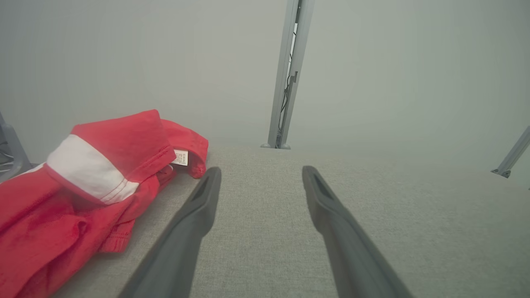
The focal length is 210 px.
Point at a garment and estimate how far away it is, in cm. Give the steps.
Pixel: (74, 202)
Edges: (52, 152), (125, 246)
Apparent size = √((125 - 52)² + (246 - 152)²) = 119 px
Actual size ≈ 11.1 cm
Distance = focal length · actual size / apparent size = 210 · 11.1 / 119 = 19.6 cm
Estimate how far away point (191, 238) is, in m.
0.070
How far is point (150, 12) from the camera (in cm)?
53.1
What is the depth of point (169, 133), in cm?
31.2
